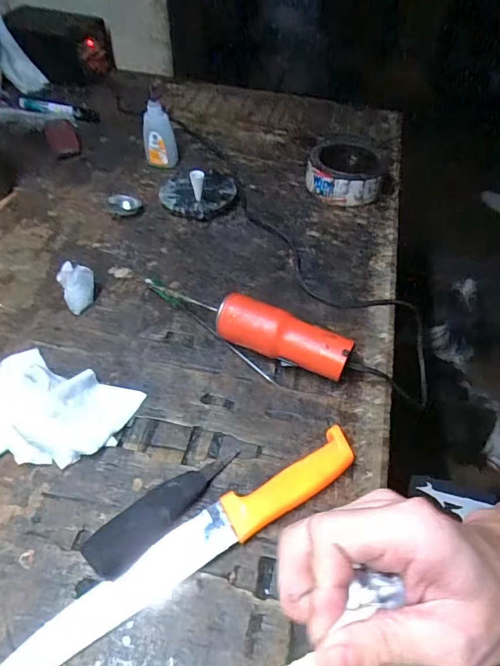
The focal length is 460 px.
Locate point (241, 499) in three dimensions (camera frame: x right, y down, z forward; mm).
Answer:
(-6, 125, 333)

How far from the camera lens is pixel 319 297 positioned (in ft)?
1.645

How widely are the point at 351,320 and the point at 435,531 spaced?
12.57 inches

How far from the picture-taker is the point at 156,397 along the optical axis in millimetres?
408

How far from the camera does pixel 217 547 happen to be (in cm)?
31.5

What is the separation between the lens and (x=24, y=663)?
10.57 inches

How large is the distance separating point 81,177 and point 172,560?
1.760 feet

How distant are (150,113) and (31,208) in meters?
0.204

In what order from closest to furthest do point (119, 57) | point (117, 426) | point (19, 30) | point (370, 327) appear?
point (117, 426), point (370, 327), point (19, 30), point (119, 57)

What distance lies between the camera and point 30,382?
394mm

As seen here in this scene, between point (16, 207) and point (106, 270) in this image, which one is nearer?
point (106, 270)

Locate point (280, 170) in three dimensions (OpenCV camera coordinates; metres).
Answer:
(0.045, -0.235, 0.690)

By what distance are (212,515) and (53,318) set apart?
26.9 centimetres

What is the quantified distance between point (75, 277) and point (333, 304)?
0.268m

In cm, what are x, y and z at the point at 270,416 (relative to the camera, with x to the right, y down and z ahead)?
(1.8, 7.4, 39.7)

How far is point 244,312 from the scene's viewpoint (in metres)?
0.424

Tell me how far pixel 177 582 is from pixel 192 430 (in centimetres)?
12.2

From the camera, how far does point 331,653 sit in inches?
6.62

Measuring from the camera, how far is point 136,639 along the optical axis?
0.916 ft

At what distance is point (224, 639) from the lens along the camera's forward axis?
0.919ft

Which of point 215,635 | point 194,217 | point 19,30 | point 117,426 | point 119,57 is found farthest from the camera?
point 119,57

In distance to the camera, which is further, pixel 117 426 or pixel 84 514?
pixel 117 426

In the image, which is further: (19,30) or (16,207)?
(19,30)
